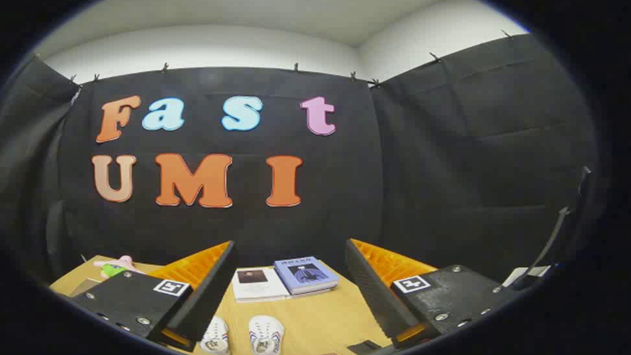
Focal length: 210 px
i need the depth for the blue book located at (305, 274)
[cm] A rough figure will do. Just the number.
76

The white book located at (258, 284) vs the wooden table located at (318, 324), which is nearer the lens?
wooden table

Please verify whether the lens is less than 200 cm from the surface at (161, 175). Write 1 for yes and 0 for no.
1

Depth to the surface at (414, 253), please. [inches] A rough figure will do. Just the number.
39

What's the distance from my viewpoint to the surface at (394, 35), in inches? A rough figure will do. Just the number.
56

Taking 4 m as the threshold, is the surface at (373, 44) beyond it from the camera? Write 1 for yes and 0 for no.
0

